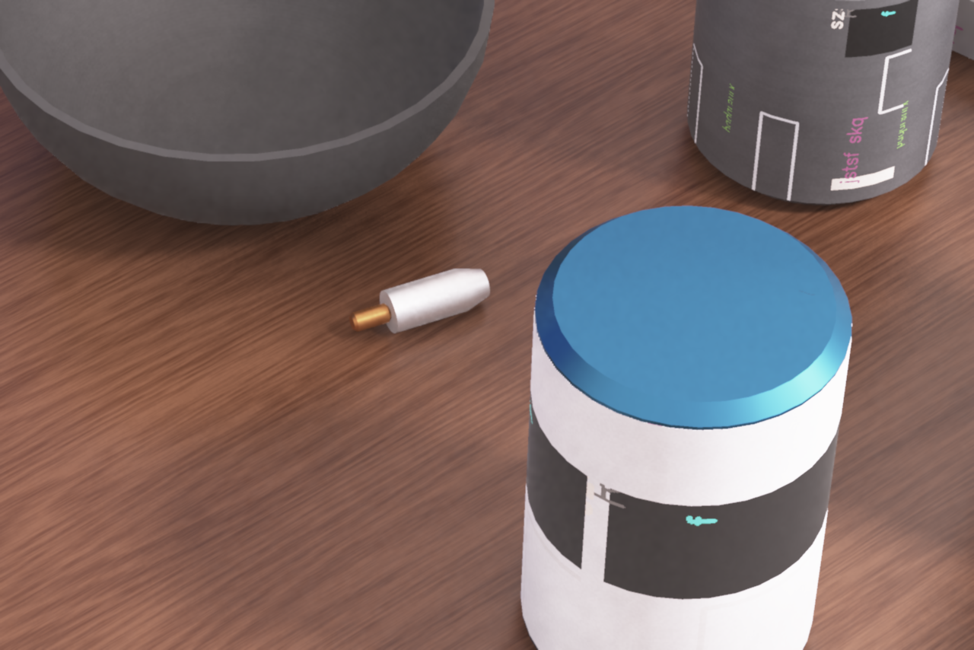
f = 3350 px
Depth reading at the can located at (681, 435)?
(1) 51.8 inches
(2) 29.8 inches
2
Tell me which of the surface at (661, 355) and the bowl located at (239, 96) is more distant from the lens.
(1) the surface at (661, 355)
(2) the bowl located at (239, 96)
2
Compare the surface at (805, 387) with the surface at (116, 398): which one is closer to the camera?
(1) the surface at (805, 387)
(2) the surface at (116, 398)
1
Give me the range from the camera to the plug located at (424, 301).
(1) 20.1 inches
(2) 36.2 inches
2
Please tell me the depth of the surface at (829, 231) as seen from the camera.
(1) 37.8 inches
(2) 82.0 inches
1
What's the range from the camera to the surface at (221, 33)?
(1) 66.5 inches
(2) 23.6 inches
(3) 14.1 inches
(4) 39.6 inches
4
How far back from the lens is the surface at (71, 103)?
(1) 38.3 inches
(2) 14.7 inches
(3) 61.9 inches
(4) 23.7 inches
1
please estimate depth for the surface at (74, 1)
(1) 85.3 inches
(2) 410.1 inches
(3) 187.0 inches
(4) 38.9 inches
4
